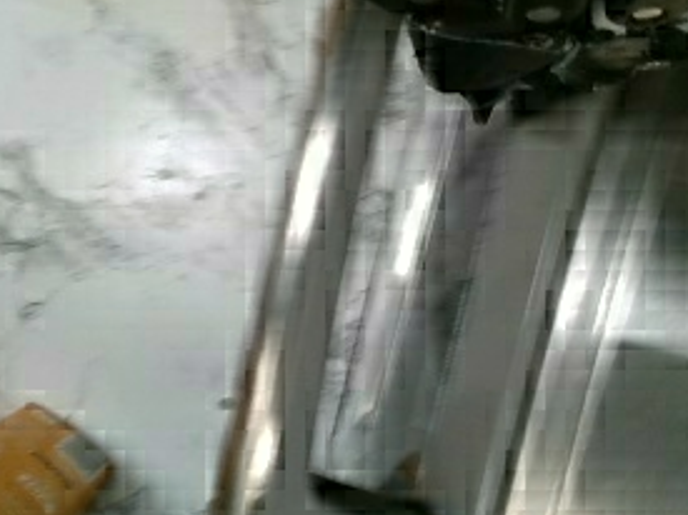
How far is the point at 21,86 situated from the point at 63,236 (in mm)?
75

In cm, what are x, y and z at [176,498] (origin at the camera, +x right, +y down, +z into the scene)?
(-8.3, 12.0, 38.8)

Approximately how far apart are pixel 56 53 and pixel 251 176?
110 mm

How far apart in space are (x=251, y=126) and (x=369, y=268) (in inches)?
3.77

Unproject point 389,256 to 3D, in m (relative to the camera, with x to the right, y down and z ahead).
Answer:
(0.019, -0.001, 0.333)

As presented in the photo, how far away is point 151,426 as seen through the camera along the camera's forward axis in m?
0.386

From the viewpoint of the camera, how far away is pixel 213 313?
38.0 centimetres

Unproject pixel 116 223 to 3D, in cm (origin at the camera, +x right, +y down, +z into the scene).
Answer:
(-11.0, -1.6, 37.9)

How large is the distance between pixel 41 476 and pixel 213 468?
0.082 meters

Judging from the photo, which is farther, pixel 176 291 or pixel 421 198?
pixel 176 291

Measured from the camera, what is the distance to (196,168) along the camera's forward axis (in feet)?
1.232

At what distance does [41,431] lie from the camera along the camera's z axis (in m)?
0.365

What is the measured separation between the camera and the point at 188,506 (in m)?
0.389

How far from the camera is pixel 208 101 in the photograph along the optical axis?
373 millimetres

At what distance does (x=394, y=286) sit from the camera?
332 mm

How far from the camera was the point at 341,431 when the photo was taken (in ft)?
1.101

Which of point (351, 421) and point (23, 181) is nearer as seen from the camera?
point (351, 421)

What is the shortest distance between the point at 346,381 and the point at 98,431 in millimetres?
135

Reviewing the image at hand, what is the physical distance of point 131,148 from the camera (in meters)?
0.376

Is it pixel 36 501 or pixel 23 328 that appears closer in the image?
pixel 36 501

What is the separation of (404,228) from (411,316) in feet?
0.124
